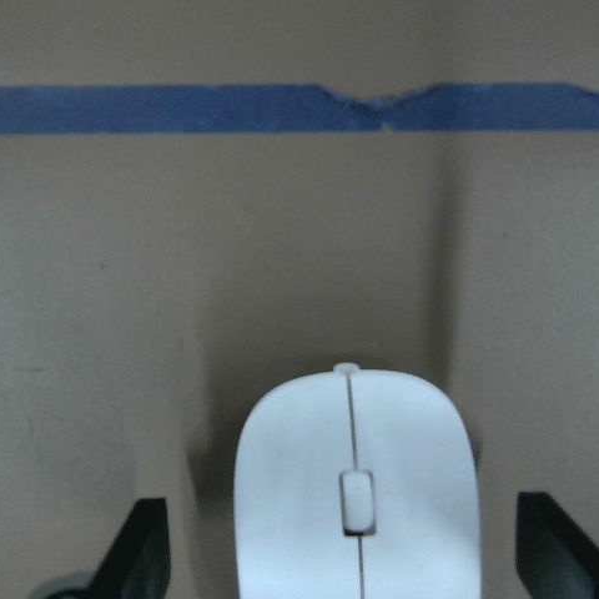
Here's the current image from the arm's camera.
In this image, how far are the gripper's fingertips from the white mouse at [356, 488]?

Approximately 3.4 cm.

